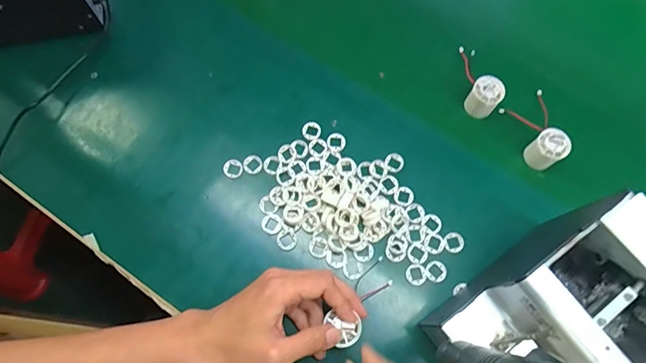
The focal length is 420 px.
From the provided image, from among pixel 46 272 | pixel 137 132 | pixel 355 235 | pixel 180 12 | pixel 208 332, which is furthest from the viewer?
pixel 46 272

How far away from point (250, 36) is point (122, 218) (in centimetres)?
27.1

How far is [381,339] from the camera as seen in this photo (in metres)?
0.444

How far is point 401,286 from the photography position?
1.485 ft

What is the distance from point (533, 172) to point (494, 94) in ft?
0.382

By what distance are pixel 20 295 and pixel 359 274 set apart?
3.155ft

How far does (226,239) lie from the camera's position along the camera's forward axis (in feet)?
1.516

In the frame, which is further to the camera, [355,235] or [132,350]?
[355,235]

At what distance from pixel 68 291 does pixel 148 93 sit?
85.7 centimetres

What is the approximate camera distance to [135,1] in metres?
0.562

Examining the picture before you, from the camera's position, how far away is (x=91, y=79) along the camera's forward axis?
1.717ft

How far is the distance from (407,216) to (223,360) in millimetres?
241

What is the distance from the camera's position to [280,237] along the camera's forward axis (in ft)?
1.522

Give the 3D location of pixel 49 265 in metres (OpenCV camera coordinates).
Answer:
(-0.711, 0.218, 1.099)

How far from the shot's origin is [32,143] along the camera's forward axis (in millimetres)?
489

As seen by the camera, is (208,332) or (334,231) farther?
(334,231)

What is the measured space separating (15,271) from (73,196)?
0.676 meters

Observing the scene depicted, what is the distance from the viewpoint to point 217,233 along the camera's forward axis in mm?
464

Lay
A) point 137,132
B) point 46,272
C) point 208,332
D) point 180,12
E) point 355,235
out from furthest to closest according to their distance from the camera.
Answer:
point 46,272 → point 180,12 → point 137,132 → point 355,235 → point 208,332

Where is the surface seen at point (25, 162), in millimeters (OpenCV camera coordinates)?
(-340, -21, 482)

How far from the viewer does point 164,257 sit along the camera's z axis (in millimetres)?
453

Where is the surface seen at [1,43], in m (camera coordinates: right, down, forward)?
(-0.399, -0.172, 0.523)

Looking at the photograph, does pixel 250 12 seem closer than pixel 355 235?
No
